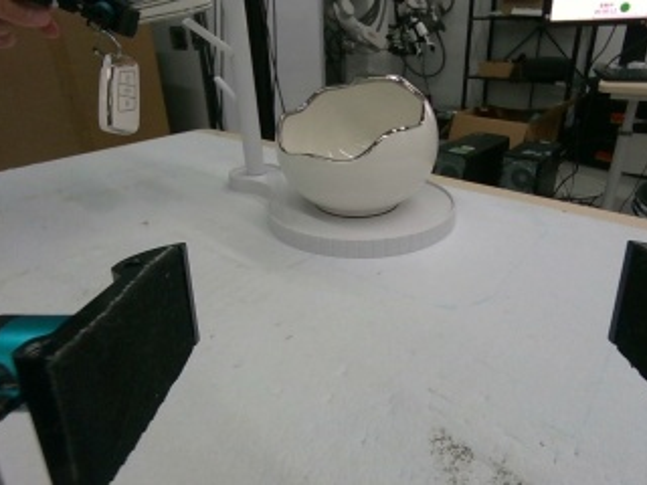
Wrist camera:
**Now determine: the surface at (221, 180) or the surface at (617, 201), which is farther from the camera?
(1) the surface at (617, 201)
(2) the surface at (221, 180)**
1

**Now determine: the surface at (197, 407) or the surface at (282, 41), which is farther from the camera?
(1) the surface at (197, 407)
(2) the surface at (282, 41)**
2

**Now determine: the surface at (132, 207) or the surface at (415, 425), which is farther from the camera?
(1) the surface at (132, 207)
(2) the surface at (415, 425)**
1

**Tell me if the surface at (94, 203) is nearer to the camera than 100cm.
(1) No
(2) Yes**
2

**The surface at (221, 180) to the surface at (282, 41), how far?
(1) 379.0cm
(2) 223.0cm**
2

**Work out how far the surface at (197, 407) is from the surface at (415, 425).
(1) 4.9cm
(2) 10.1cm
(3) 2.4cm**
2

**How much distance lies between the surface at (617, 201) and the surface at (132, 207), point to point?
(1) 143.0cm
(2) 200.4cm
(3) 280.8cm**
2

